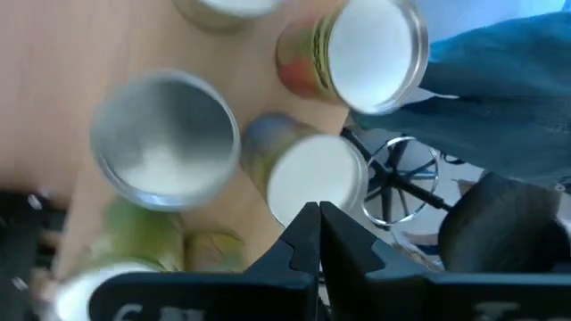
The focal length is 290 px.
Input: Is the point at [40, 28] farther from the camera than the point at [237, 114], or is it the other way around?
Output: the point at [40, 28]
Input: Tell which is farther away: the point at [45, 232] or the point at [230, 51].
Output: the point at [45, 232]
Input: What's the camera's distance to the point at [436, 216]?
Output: around 54.9in
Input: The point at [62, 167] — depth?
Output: around 13.3in
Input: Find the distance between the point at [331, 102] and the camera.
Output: around 7.1in
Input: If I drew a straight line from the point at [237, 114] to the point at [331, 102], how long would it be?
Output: around 3.7in
